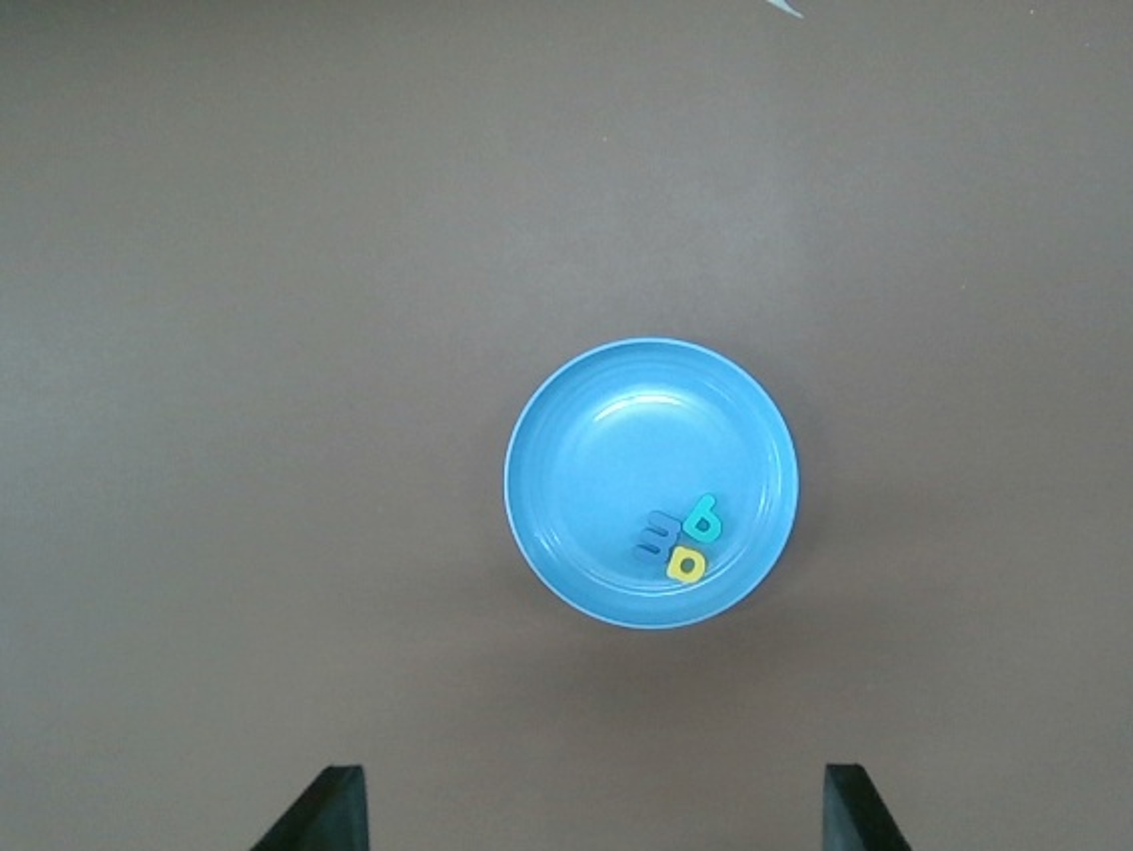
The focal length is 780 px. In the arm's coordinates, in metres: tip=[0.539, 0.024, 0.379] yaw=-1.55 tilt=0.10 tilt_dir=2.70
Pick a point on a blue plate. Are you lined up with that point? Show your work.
Blue plate: pixel (651, 481)
Where the gripper would land: (656, 481)
Error right in the image: about -0.003 m
Error up in the image: about 0.000 m
Image right, in the arm's axes = (cos(yaw), sin(yaw)) = (cos(-1.55), sin(-1.55)) = (0.021, -1.000)
Image up, in the arm's axes = (-sin(yaw), cos(yaw)) = (1.000, 0.021)
Move = error right * image right + error up * image up = -0.003 * (0.021, -1.000) + 0.000 * (1.000, 0.021) = (0.000, 0.003) m
Goal = tip + move = (0.539, 0.024) + (0.000, 0.003) = (0.539, 0.027) m
Length of the move = sqrt(0.000^2 + 0.003^2) = 0.003 m
Lined up (within 0.02 m)? 0.003 < 0.02, so yes
